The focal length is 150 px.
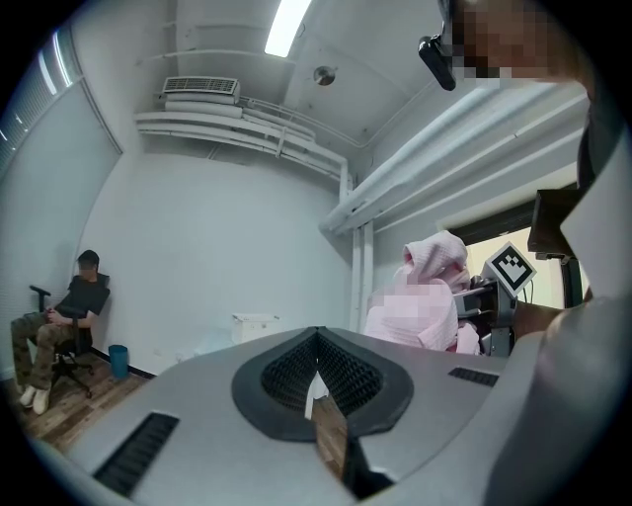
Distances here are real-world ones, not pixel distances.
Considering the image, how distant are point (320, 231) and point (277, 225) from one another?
529 mm

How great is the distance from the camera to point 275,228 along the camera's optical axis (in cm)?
161.4

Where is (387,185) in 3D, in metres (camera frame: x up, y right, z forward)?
(0.522, 0.549, 1.019)

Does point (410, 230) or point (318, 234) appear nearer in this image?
point (410, 230)

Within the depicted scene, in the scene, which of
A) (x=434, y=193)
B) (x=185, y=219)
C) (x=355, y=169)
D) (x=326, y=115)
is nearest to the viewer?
(x=434, y=193)

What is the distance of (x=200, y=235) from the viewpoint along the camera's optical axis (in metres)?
1.278

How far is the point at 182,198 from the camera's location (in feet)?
4.091

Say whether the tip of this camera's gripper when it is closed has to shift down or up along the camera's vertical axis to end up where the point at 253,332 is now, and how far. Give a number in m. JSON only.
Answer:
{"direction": "down", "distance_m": 0.474}

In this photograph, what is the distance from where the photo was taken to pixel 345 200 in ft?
4.414

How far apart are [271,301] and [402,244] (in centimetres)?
140.8

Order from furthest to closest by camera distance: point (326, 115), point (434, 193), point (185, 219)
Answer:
1. point (326, 115)
2. point (185, 219)
3. point (434, 193)

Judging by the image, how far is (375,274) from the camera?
154.7cm

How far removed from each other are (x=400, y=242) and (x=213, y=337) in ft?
6.386

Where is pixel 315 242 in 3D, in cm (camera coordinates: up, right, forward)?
(13.0, -0.4, 178.4)

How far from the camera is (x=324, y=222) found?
1.760 m

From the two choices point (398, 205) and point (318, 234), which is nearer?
point (398, 205)

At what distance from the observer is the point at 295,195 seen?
5.954 ft

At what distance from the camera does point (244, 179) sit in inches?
62.31

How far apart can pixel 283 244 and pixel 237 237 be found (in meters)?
0.497

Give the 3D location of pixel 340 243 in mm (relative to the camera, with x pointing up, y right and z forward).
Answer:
(128, 318, 1926)

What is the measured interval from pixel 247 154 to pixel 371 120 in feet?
5.522

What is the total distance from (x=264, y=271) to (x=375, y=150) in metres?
2.034

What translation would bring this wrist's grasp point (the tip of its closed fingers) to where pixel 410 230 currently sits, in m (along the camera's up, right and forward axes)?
(0.264, 0.871, 1.136)

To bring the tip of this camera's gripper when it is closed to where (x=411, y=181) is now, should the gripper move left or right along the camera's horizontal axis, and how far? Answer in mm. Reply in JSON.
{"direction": "right", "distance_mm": 661}

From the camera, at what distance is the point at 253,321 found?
89.3cm

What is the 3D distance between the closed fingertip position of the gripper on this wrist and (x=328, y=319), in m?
1.689
